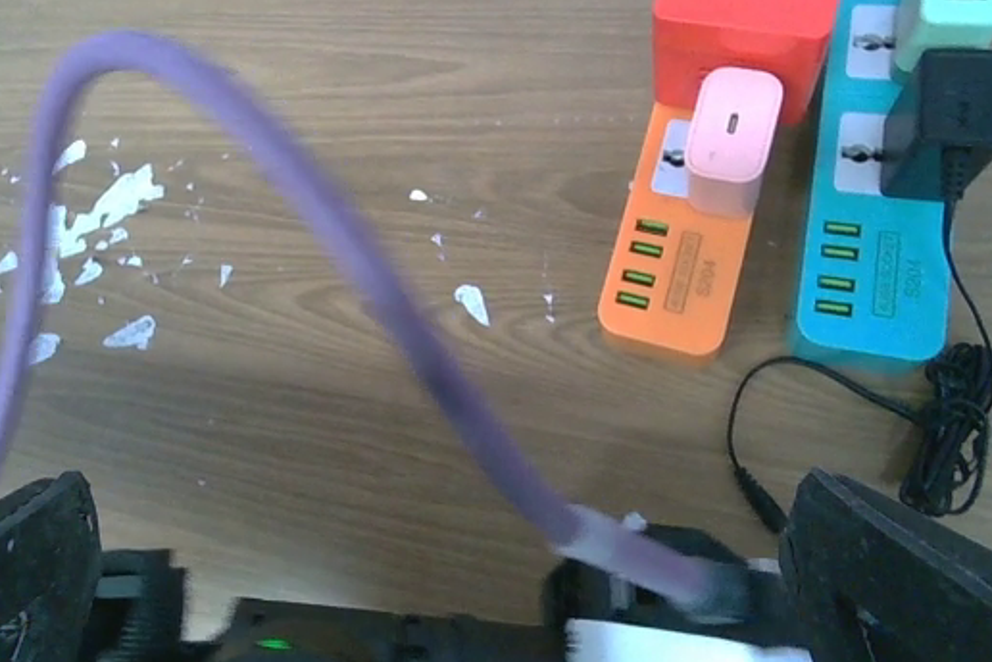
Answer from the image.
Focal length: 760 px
Q: Does the black plug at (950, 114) have to shift right or left so it's in the horizontal middle of the photo?
A: Left.
Q: Is 20 cm forward too far, in the sense that the gripper's fingertips would go past the black plug?
A: Yes.
